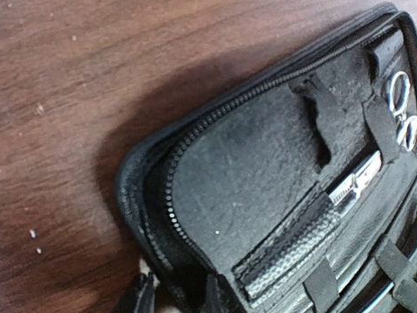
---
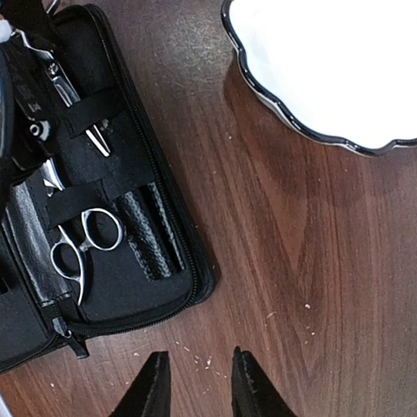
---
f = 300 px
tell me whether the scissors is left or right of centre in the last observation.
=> Left
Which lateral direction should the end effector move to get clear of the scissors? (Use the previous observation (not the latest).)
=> Left
